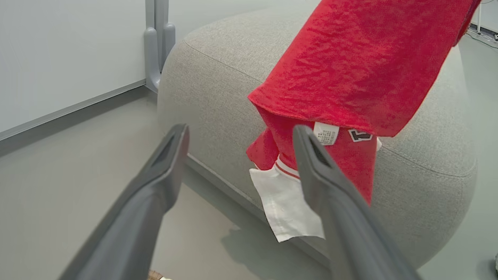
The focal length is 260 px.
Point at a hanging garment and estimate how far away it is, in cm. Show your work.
Pixel: (371, 41)
Endpoints: (310, 15), (433, 83)
Apparent span = sqrt((433 - 310)^2 + (83 - 15)^2) = 141 px
Real span: about 12.6 cm
Depth = focal length * real span / apparent span = 260 * 12.6 / 141 = 23.2 cm
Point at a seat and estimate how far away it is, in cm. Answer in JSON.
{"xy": [212, 69], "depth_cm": 44.1}
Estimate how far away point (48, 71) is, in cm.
55.6
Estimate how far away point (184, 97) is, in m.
0.47
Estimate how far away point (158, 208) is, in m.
0.08
